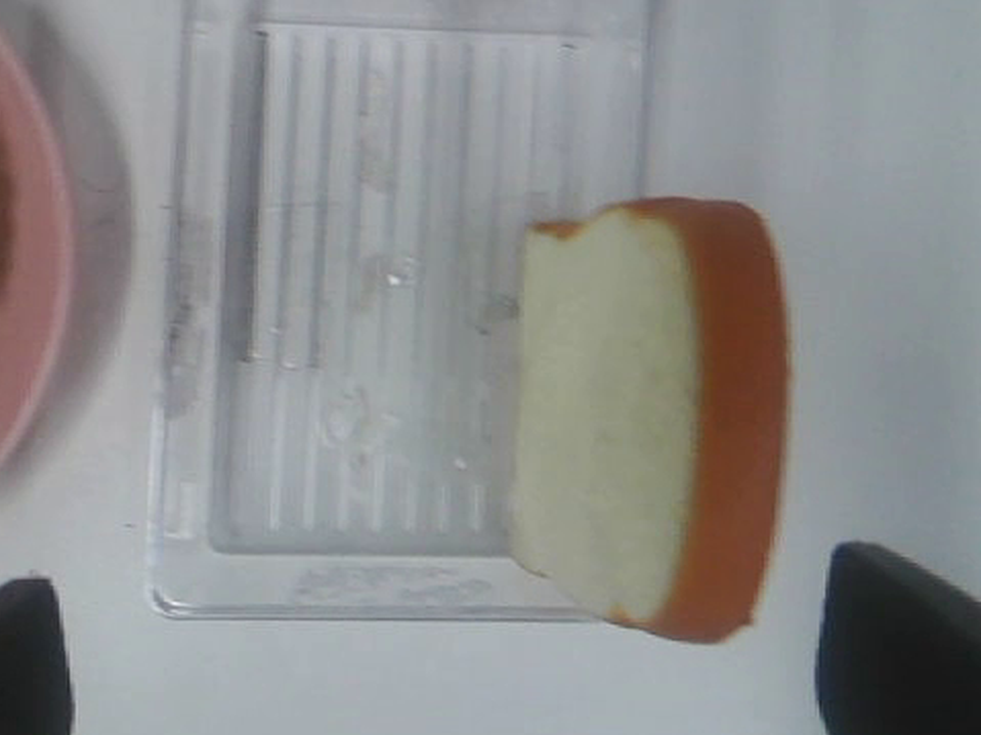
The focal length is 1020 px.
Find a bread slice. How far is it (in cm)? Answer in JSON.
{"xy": [642, 416], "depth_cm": 22.7}
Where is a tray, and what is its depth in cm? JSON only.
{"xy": [388, 283], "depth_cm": 32.8}
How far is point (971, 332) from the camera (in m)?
0.337
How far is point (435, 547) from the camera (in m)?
0.330
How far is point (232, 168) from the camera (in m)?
0.326
